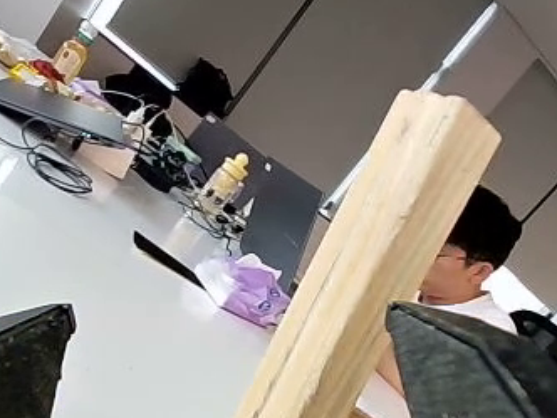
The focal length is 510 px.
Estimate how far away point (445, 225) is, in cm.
15.0
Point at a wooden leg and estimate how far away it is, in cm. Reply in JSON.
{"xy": [432, 148], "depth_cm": 14.1}
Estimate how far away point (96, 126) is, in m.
0.873
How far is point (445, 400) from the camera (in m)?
0.078
